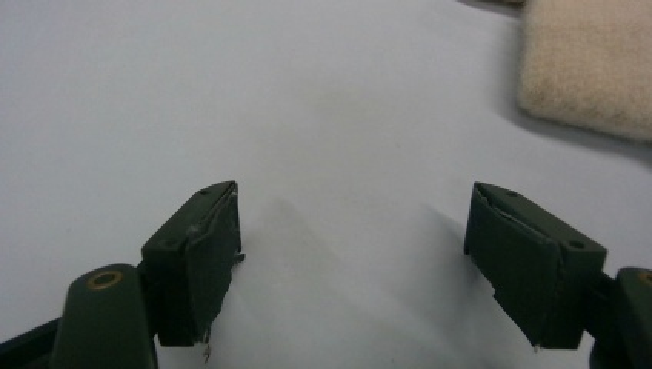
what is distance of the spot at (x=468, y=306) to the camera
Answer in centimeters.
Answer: about 9.6 centimeters
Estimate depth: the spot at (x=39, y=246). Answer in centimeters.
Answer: about 10.3 centimeters
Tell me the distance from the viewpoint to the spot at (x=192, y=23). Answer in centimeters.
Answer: about 16.0 centimeters
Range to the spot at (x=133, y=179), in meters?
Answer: about 0.116 meters
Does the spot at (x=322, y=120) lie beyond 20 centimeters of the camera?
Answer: nope
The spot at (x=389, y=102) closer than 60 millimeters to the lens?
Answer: nope
